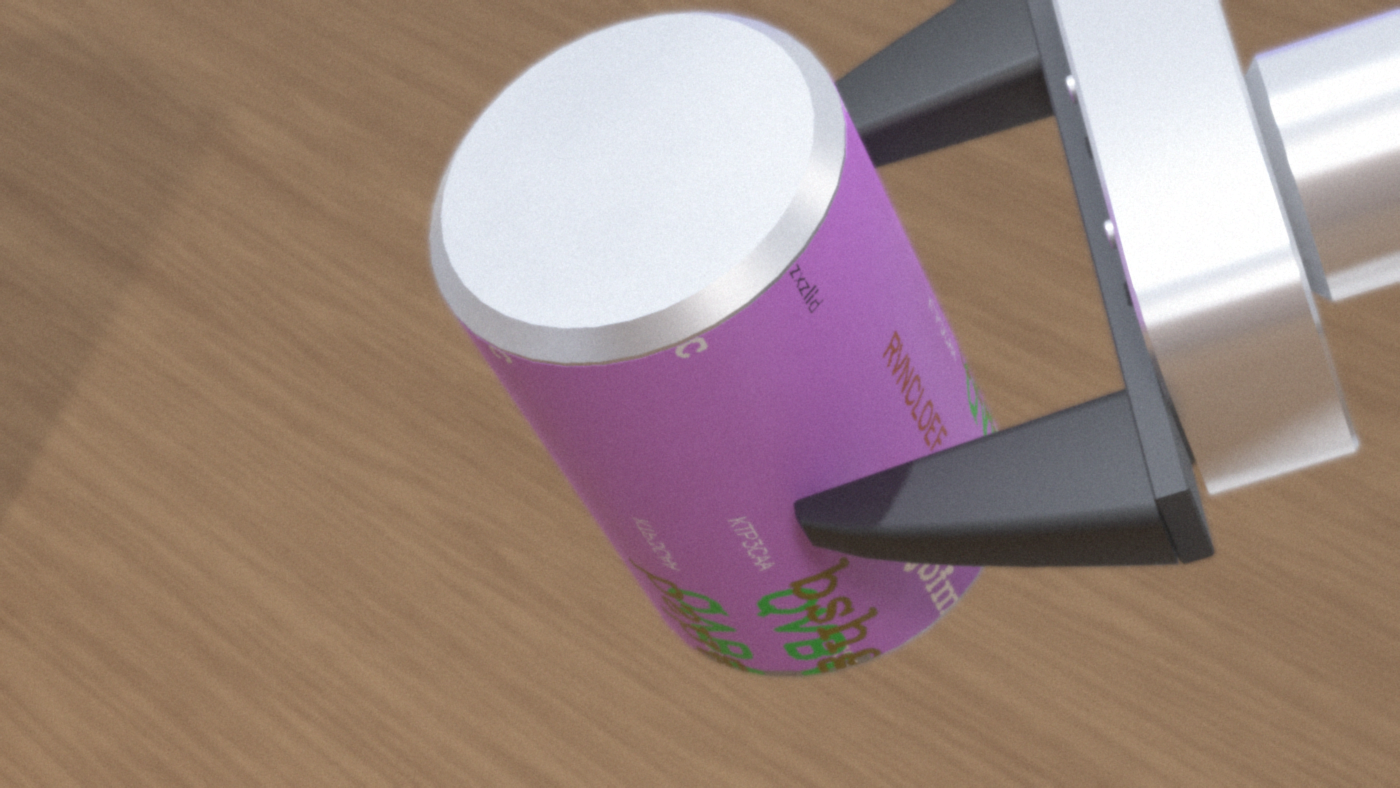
Is point (63, 650) or is point (916, 427) the farther one from the camera? -> Point (63, 650).
How long would a straight line from point (107, 167) to the can @ (709, 327) be? -> Roughly 269 cm.
depth of point (289, 24) -> Roughly 347 cm.
What distance is the can @ (709, 327) from the camera at? -> Roughly 47 cm.
Determine whether point (107, 167) is located at a distance greater than 700 cm from the camera. -> Nope.
Measure how far point (1312, 3) and point (404, 138) are from each other. -> Roughly 124 cm.
Judge whether point (1215, 711) lies more than 150 cm away from the camera. -> Yep.
Which is more close to camera, point (1312, 3) or point (404, 138)? -> Point (404, 138).
